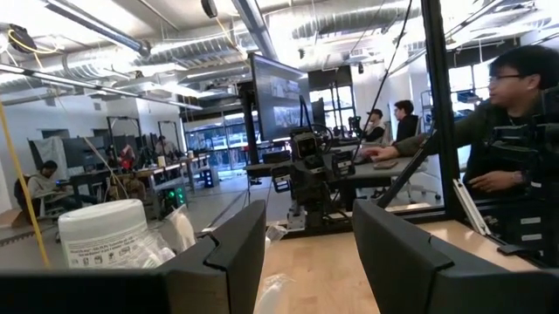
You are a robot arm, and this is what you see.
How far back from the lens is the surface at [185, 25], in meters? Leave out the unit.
4.090

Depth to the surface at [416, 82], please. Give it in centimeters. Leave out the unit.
483.5

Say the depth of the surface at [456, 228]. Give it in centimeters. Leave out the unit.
66.8

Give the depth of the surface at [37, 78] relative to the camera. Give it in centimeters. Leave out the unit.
454.4

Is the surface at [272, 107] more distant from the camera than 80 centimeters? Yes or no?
Yes

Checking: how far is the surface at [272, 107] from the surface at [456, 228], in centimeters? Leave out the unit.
102.1

